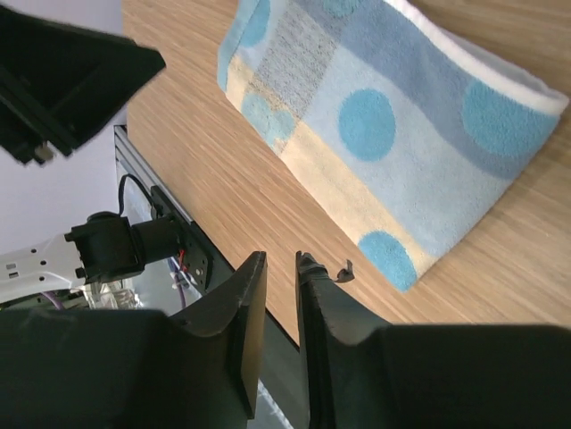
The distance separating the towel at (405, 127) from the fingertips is 0.11 meters.
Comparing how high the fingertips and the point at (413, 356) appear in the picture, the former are higher.
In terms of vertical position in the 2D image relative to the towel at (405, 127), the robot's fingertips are further down.
